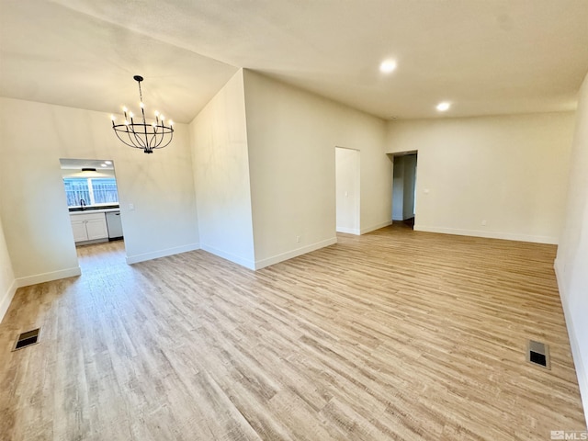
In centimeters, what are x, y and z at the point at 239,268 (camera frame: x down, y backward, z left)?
(84, -420, 95)

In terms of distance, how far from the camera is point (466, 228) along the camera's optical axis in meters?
6.15

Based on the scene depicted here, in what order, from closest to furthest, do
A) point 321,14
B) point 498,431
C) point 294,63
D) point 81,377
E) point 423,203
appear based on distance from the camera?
1. point 498,431
2. point 81,377
3. point 321,14
4. point 294,63
5. point 423,203

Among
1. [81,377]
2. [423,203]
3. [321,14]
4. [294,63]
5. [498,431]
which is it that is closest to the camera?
[498,431]

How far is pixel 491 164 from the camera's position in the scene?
5664mm

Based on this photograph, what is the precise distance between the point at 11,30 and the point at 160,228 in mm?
3384

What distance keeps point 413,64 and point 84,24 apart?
3.79 m

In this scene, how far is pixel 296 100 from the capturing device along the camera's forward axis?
4406mm

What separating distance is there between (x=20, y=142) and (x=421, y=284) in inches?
244

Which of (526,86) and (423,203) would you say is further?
(423,203)

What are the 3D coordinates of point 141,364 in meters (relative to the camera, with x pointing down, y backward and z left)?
(1.21, -2.02, 1.28)

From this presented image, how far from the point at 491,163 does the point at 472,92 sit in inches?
99.4

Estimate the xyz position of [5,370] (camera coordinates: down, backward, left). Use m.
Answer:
(1.25, -2.00, 2.40)

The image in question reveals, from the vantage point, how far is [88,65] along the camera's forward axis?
310cm

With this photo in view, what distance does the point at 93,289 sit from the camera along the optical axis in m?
3.59

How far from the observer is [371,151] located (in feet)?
21.3

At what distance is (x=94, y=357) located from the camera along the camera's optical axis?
212 centimetres

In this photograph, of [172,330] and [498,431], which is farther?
[172,330]

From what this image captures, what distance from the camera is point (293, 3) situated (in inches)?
83.8

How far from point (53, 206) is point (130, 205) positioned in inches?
41.2

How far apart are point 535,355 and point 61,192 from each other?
20.7ft

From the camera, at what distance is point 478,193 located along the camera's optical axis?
589cm

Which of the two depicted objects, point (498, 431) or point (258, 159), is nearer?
point (498, 431)
